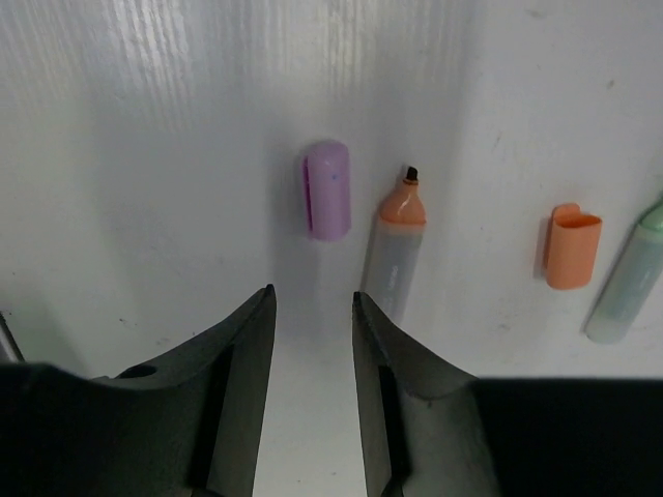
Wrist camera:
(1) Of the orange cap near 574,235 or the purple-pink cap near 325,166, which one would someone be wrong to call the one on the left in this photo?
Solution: The orange cap
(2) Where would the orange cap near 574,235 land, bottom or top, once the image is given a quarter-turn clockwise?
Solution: Bottom
